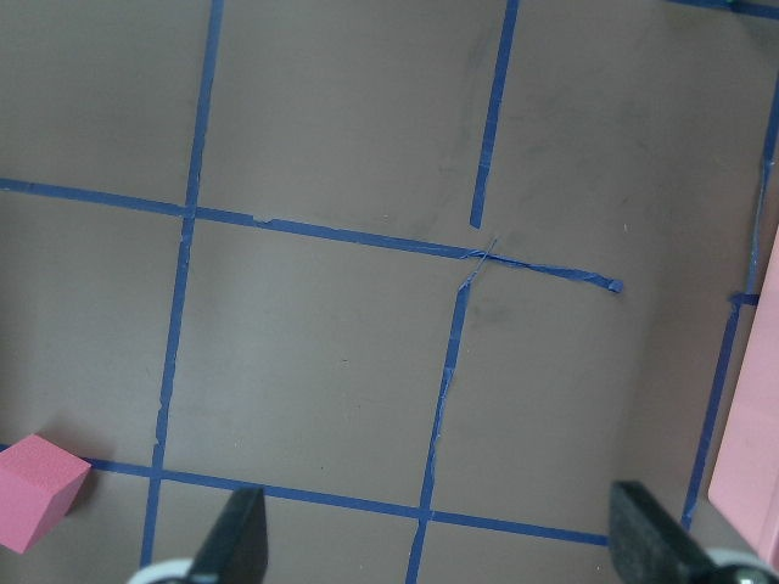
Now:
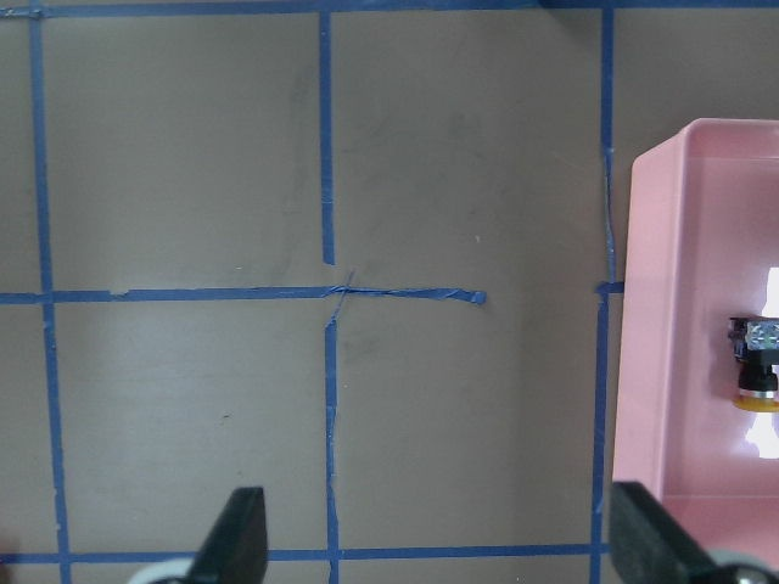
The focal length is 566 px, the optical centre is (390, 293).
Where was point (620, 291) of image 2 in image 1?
[753, 303]
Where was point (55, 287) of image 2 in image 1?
[199, 203]
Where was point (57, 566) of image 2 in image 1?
[147, 480]
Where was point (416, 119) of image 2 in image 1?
[588, 99]
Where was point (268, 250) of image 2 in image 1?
[417, 202]
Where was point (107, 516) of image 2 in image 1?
[207, 439]
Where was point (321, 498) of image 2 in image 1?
[422, 456]
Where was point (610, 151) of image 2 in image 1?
[770, 164]
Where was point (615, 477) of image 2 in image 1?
[713, 487]
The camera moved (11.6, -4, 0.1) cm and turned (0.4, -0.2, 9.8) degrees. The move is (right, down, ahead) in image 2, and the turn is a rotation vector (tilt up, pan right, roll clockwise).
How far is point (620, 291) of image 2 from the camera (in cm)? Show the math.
Same point in image 1: (753, 303)
Lens distortion: small
Corrected for the turn = (753, 303) rotated by (-0.4, 0.2, -9.8) degrees = (752, 245)
Shift in x = 752 − 620 = 132 px
Pixels from centre = 752 − 390 = 362 px
Depth = (focal length × move right − pixels from centre × move ahead) ÷ shift = (566 × 11.6 − 362 × 0.1) ÷ 132 = (6565.6 − 36.2) ÷ 132 = 6529.4 ÷ 132 = 49.5 cm
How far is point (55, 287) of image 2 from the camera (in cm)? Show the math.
Same point in image 1: (199, 203)
Lens distortion: small
Corrected for the turn = (199, 203) rotated by (-0.4, 0.2, -9.8) degrees = (189, 241)
Shift in x = 189 − 55 = 134 px
Pixels from centre = 189 − 390 = -201 px
Depth = (focal length × move right − pixels from centre × move ahead) ÷ shift = (566 × 11.6 − (-201) × 0.1) ÷ 134 = (6565.6 − (-20.1)) ÷ 134 = 6585.7 ÷ 134 = 49.1 cm
